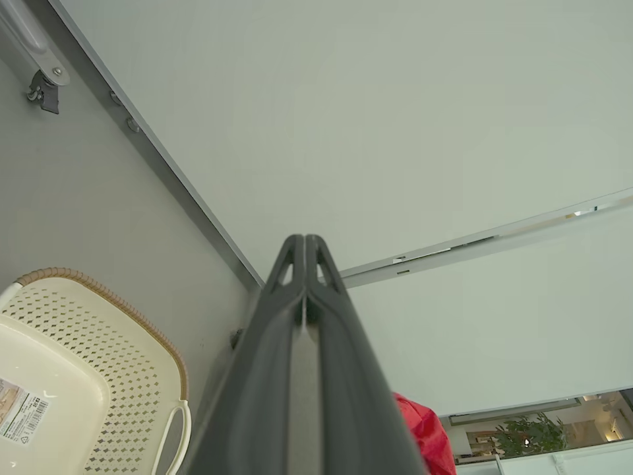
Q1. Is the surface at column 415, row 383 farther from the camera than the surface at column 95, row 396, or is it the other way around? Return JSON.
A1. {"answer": "surface at column 415, row 383"}

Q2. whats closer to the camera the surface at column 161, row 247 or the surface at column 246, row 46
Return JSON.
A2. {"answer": "surface at column 246, row 46"}

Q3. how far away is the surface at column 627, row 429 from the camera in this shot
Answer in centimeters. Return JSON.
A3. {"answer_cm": 332.5}

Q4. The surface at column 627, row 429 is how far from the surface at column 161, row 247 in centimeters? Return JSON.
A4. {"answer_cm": 477.7}

